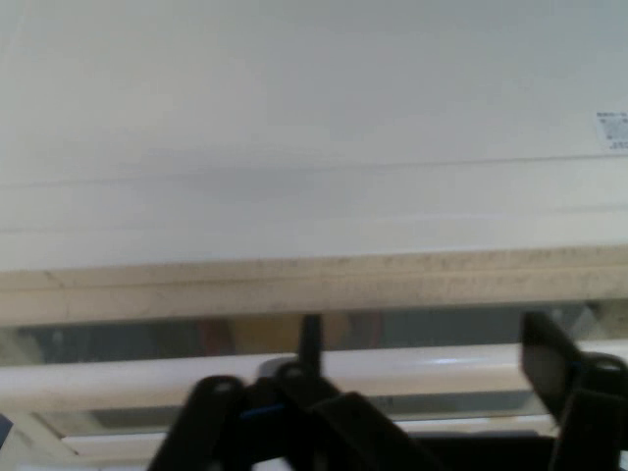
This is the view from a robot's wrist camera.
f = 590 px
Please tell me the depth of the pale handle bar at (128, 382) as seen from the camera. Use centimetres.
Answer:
26.4 cm or so.
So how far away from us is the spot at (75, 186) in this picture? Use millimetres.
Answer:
Its depth is about 306 mm.
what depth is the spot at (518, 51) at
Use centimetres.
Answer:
The spot at (518, 51) sits about 36.5 cm away.
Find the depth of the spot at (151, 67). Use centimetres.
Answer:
Somewhere near 36.5 cm.
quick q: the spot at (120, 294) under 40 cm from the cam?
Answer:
Yep
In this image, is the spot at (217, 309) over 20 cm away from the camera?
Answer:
Yep
